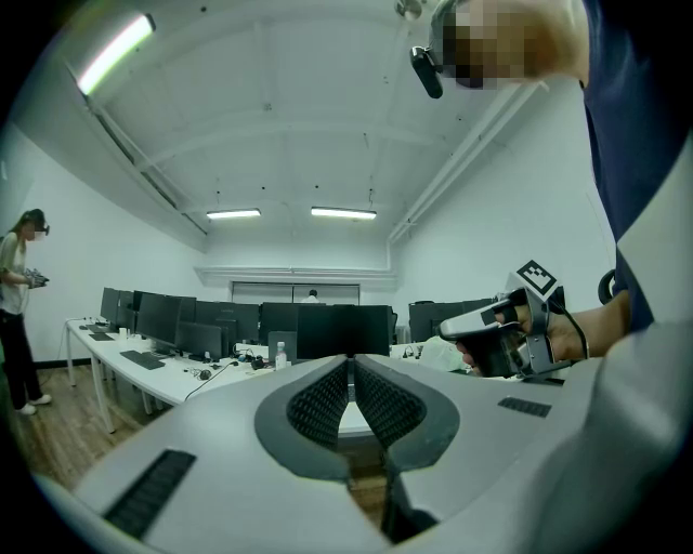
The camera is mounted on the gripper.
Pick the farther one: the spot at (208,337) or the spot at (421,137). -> the spot at (421,137)
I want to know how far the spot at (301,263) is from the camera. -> 3.70 m
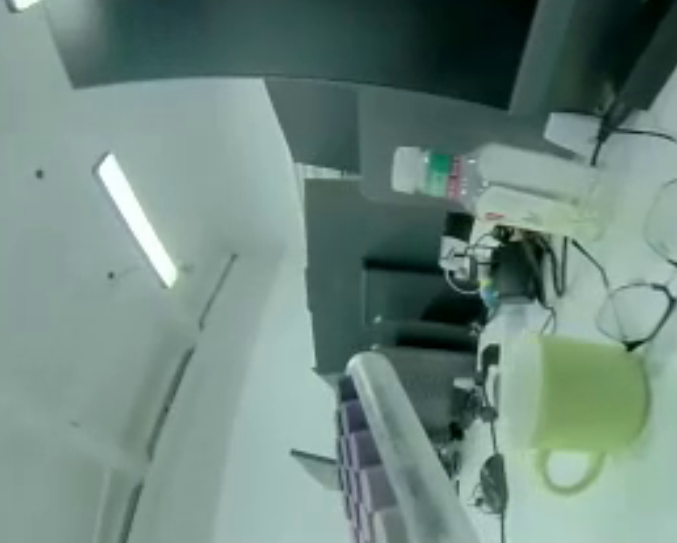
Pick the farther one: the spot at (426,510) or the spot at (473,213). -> the spot at (473,213)
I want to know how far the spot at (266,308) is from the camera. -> 4.19 m
